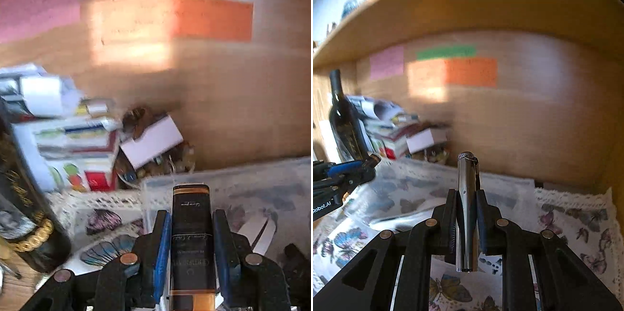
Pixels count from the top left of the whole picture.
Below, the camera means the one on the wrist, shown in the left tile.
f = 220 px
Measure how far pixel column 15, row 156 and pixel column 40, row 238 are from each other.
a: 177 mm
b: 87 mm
b: 87 mm
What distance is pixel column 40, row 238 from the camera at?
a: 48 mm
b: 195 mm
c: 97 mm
b: 195 mm
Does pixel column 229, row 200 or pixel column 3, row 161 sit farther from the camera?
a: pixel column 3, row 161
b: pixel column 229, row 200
b: pixel column 229, row 200
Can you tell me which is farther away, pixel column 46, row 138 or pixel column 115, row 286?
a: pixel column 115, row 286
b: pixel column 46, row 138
b: pixel column 46, row 138
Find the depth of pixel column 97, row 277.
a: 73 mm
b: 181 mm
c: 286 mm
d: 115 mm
a: 73 mm
